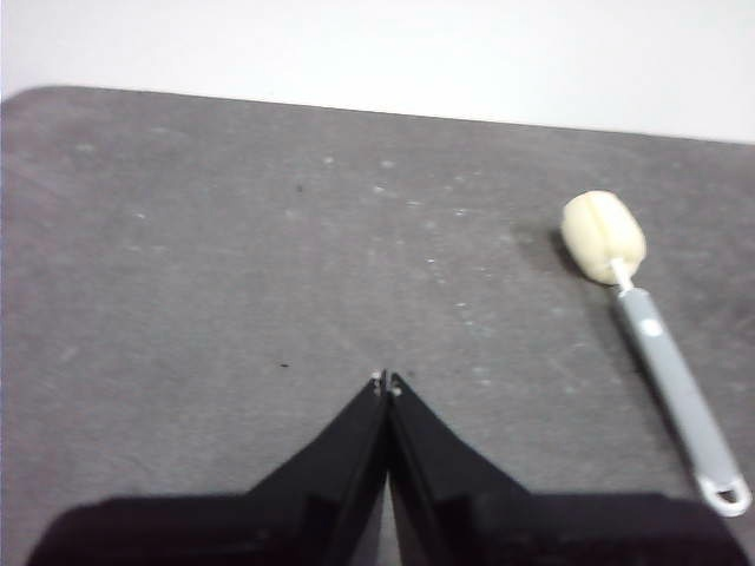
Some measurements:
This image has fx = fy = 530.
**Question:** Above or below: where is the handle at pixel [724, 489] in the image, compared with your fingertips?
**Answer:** Below

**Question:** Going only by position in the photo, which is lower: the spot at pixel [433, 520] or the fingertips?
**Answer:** The spot at pixel [433, 520]

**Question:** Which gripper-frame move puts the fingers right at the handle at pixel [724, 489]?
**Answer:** Right: 16.5 cm, down: 11.5 cm, forward: 9.6 cm

